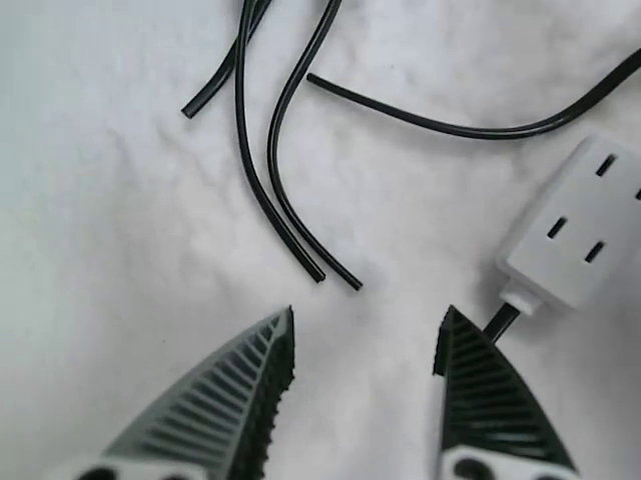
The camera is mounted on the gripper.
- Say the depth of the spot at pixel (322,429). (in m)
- Around 0.161m.
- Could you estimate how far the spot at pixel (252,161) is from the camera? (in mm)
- The depth is 177mm.
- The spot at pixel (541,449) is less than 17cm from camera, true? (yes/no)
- yes
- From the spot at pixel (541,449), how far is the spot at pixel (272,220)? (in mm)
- That's roughly 115mm.
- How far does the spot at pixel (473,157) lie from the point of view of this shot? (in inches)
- I'd estimate 6.2in.
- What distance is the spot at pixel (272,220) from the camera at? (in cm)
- Roughly 16.9cm.
